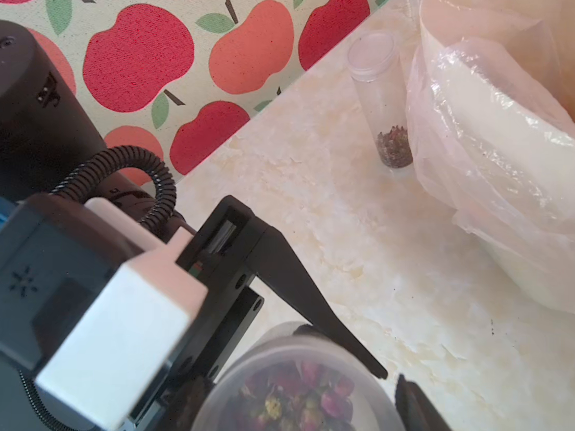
Along the camera's viewing axis, the lid at (372, 54) is 14.6 inches out.
The width across the lid at (372, 54) works out to 2.1 inches.
